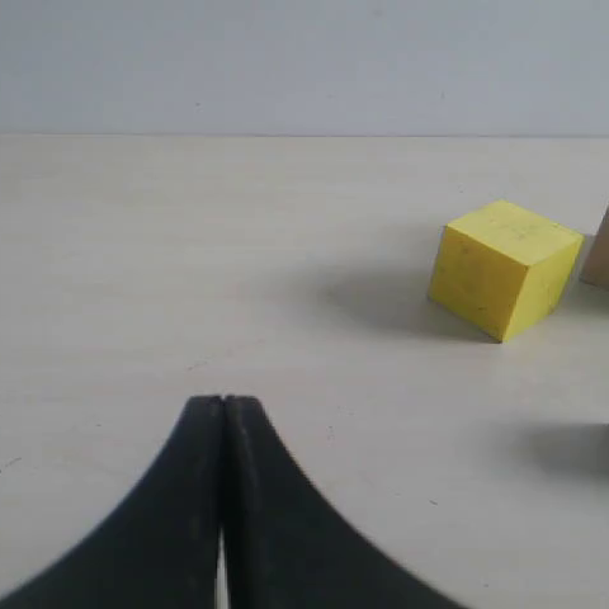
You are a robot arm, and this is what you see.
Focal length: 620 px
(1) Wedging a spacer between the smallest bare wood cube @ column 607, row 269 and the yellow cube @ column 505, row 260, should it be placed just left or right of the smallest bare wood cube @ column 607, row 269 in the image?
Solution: left
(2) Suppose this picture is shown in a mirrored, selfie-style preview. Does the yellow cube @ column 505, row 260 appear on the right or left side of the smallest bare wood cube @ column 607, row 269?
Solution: right
